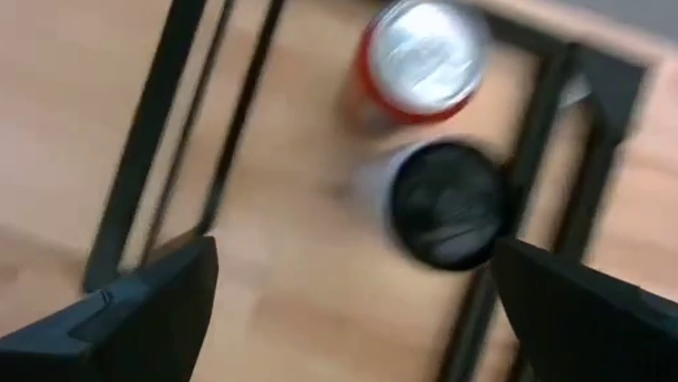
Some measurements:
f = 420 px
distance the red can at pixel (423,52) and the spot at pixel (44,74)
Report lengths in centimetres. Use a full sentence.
The distance of the red can at pixel (423,52) from the spot at pixel (44,74) is about 16.3 cm.
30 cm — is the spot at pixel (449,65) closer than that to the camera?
Yes.
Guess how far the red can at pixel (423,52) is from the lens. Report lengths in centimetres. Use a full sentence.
The z-distance from the camera to the red can at pixel (423,52) is 20.2 cm.
